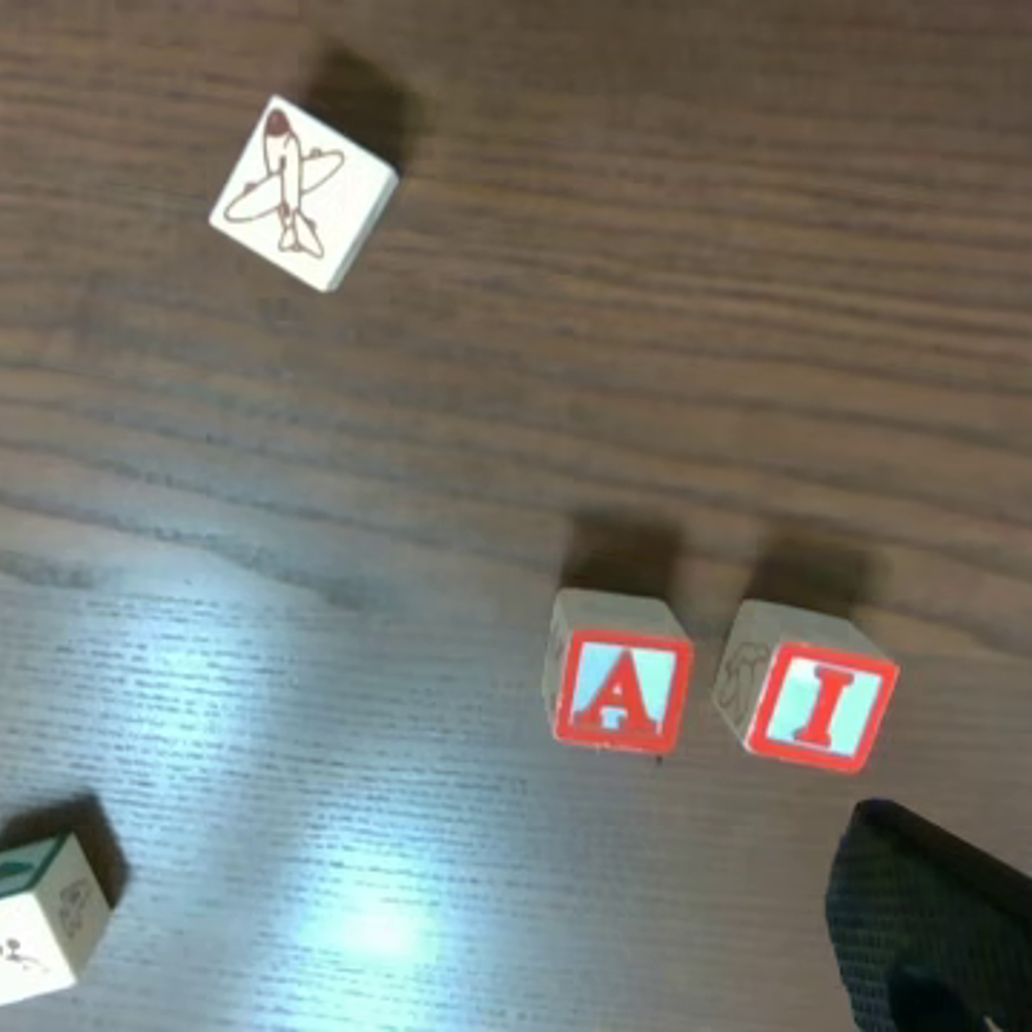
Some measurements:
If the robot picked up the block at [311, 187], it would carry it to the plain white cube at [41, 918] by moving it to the left in the frame.
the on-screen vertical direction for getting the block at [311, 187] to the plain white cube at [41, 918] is down
